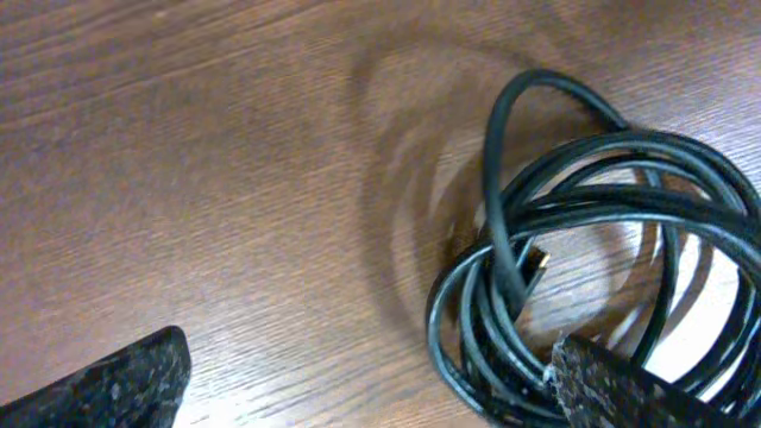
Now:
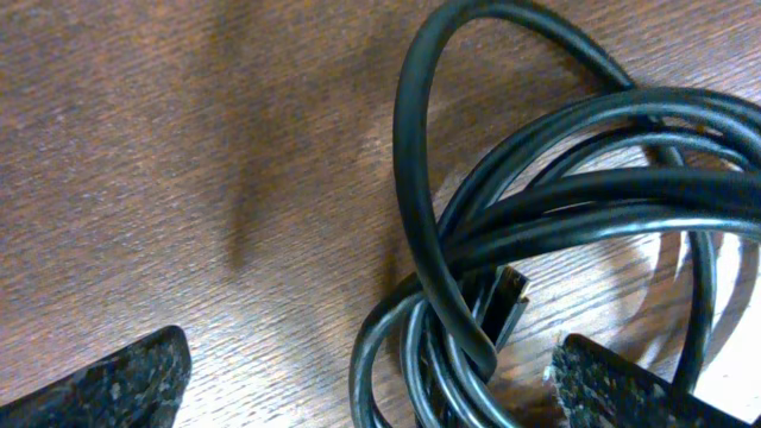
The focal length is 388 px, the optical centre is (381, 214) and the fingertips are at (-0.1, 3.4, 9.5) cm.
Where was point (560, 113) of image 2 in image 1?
[576, 144]
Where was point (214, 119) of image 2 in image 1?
[344, 133]
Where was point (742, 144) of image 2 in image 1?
[699, 172]
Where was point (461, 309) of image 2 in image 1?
[507, 264]
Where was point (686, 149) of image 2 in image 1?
[663, 172]
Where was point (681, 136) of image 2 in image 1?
[659, 163]
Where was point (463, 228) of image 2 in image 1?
[508, 216]
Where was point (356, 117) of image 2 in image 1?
[437, 137]
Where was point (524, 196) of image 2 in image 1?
[549, 197]
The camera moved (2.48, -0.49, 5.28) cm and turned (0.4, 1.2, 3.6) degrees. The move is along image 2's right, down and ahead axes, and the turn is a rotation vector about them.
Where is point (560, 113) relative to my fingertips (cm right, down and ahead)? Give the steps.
Match in image 1: (576, 144)
Lens distortion: small
With the camera's turn undone = (576, 144) rotated by (-0.4, -1.2, -3.6) degrees = (561, 136)
Shift in y = 136 - 113 = 23 px
Pixels from centre = 136 - 214 = -78 px
Depth = (focal length * move down - pixels from centre * move ahead) / shift = (388 * (-0.49) - (-78) * 5.28) / 23 = (-190.12 - (-411.84)) / 23 = 221.72 / 23 = 9.6 cm
Right of the camera = (x - centre x) * depth / focal length = (560 - 381) * 9.6 / 388 = 4.4 cm
Down from the camera = (y - centre y) * depth / focal length = (113 - 214) * 9.6 / 388 = -2.5 cm
From the fingertips = (right, down, depth) - fingertips = (4.4, -2.5, 9.6) - (-0.1, 3.4, 9.5) = (4.5, -5.9, 0.1) cm
Between the fingers? no
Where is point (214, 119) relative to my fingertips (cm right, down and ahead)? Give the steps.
Match in image 1: (344, 133)
Lens distortion: small
With the camera's turn undone = (344, 133) rotated by (-0.4, -1.2, -3.6) degrees = (331, 138)
Shift in x = 331 - 214 = 117 px
Pixels from centre = 331 - 381 = -50 px
Depth = (focal length * move right - pixels from centre * move ahead) / shift = (388 * 2.48 - (-50) * 5.28) / 117 = (962.24 - (-264)) / 117 = 1226.24 / 117 = 10.5 cm
Right of the camera = (x - centre x) * depth / focal length = (214 - 381) * 10.5 / 388 = -4.5 cm
Down from the camera = (y - centre y) * depth / focal length = (119 - 214) * 10.5 / 388 = -2.6 cm
From the fingertips = (right, down, depth) - fingertips = (-4.5, -2.6, 10.5) - (-0.1, 3.4, 9.5) = (-4.4, -6.0, 1.0) cm
Between the fingers? no
